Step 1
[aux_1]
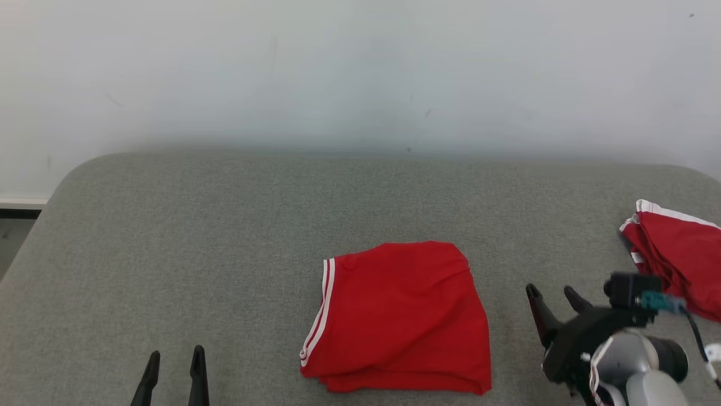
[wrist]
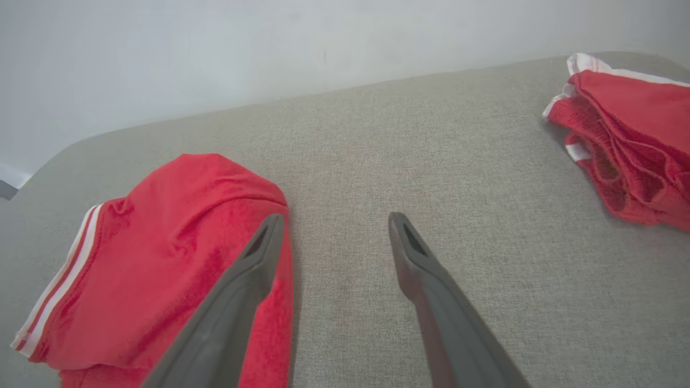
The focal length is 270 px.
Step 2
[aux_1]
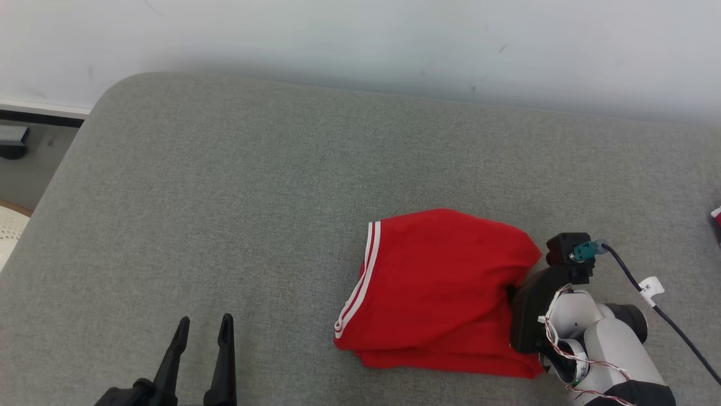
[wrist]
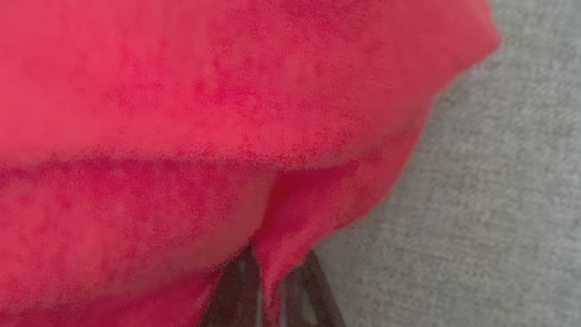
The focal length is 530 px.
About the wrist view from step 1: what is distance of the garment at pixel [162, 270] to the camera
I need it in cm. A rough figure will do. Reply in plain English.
The depth is 19 centimeters.
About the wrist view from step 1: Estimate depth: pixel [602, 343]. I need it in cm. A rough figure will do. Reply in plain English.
Somewhere near 15 centimeters.
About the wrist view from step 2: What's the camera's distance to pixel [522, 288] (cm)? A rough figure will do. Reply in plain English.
9 centimeters or so.
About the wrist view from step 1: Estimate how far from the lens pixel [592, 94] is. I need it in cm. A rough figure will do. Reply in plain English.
About 19 centimeters from the camera.
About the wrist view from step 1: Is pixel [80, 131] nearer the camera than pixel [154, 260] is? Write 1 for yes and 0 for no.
0
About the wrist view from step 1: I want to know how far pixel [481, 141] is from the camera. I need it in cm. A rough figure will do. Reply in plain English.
Roughly 25 centimeters from the viewpoint.
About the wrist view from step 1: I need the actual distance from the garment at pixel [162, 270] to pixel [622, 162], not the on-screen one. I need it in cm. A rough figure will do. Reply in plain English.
Somewhere around 32 centimeters.
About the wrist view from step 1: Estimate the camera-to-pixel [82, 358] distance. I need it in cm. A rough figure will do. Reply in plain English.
Estimated at 18 centimeters.
